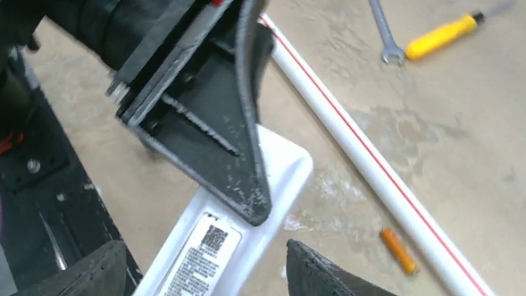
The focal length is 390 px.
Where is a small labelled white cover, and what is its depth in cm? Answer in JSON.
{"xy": [214, 248], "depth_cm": 19.9}
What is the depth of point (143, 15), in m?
0.213
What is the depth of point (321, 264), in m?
0.112
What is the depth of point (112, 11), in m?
0.216
